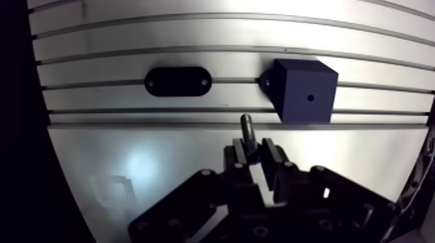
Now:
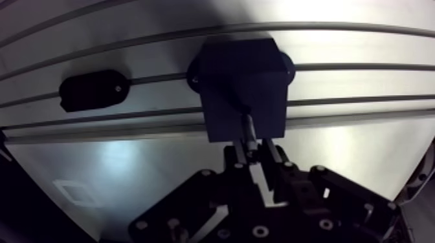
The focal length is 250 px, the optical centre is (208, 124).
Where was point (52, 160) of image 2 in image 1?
[101, 150]
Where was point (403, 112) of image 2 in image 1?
[397, 125]
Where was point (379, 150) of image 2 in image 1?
[381, 156]
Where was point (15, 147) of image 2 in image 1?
[61, 132]
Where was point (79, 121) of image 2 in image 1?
[148, 111]
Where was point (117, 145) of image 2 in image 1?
[182, 136]
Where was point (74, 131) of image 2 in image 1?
[139, 121]
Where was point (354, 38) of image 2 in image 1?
[367, 66]
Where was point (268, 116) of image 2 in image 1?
[322, 105]
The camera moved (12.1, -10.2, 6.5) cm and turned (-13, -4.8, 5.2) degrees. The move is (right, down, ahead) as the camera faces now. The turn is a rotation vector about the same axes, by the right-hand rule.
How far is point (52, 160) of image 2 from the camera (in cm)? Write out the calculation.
In image 1: (101, 150)
Lens distortion: too large to triangulate
Estimated depth ≈ 38.6 cm
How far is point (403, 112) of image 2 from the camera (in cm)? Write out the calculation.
In image 1: (397, 125)
Lens distortion: too large to triangulate
Estimated depth ≈ 28.4 cm
